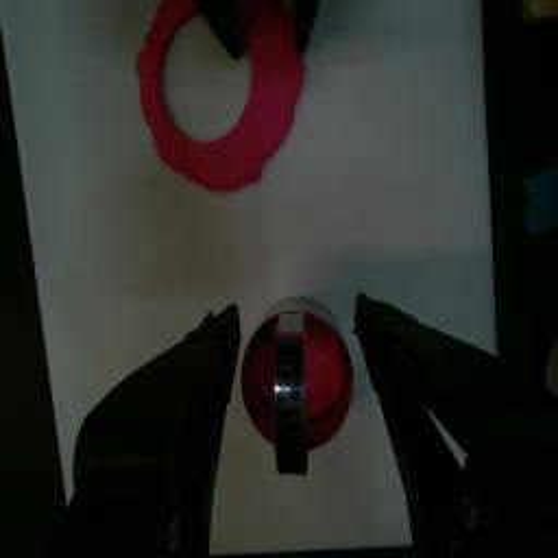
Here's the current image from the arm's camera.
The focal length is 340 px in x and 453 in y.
<question>Which is the far one, the spot at x=454, y=375 or the spot at x=197, y=201?</question>
<answer>the spot at x=197, y=201</answer>
<question>Kindly provide the distance between the spot at x=286, y=153 and the spot at x=382, y=532. (Unit: mm)</question>
<answer>approximately 152mm</answer>
<question>So how far is the spot at x=454, y=375 from the spot at x=197, y=201 (mm)?</question>
<answer>approximately 131mm</answer>
<question>From the viewpoint of this shot, is the spot at x=142, y=140 under 100mm away? (Y/N)</question>
<answer>N</answer>
